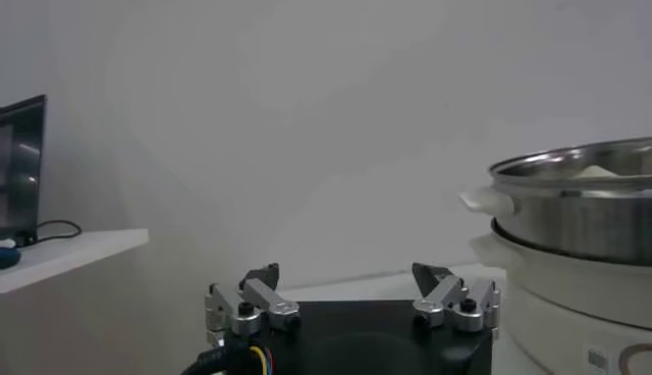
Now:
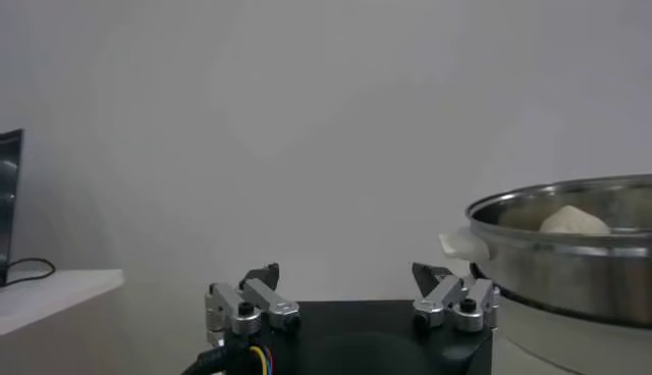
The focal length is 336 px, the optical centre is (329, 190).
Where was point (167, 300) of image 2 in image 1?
[186, 266]
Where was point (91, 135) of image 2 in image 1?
[110, 103]
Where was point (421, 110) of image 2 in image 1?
[440, 77]
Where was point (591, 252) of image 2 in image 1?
[620, 195]
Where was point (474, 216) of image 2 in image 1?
[497, 172]
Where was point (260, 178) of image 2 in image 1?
[276, 147]
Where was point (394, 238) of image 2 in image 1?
[410, 207]
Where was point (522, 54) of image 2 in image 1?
[546, 17]
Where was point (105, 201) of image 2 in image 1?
[125, 169]
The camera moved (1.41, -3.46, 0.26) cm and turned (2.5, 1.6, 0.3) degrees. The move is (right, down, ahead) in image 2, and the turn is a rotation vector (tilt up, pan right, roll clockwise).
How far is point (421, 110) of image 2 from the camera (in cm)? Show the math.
Same point in image 1: (440, 77)
Lens distortion: small
Without the rotation = (440, 77) rotated by (-2.5, -1.6, -0.3) degrees = (428, 93)
Shift in y = 93 - 110 = -17 px
Pixels from centre = 93 - 190 = -97 px
Depth = (focal length × move down - pixels from centre × move ahead) / shift = (336 × (-3.46) - (-97) × 0.26) / (-17) = (-1162.56 - (-25.22)) / (-17) = -1137.34 / (-17) = 66.9 cm
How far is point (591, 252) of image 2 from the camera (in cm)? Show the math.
Same point in image 1: (620, 195)
Lens distortion: small
Without the rotation = (620, 195) rotated by (-2.5, -1.6, -0.3) degrees = (604, 208)
Shift in y = 208 - 252 = -44 px
Pixels from centre = 208 - 190 = 18 px
Depth = (focal length × move down - pixels from centre × move ahead) / shift = (336 × (-3.46) - 18 × 0.26) / (-44) = (-1162.56 - 4.68) / (-44) = -1167.24 / (-44) = 26.5 cm
